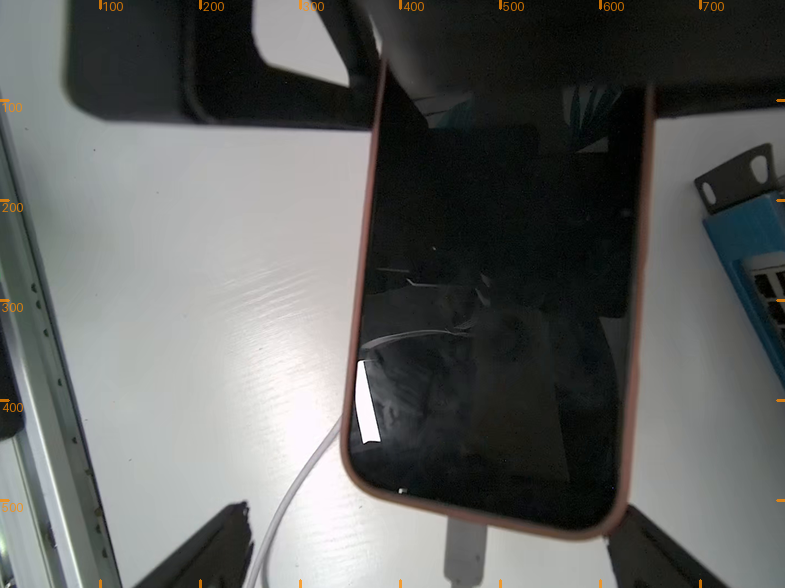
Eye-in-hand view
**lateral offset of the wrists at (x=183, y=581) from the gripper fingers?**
48 millimeters to the left, approximately.

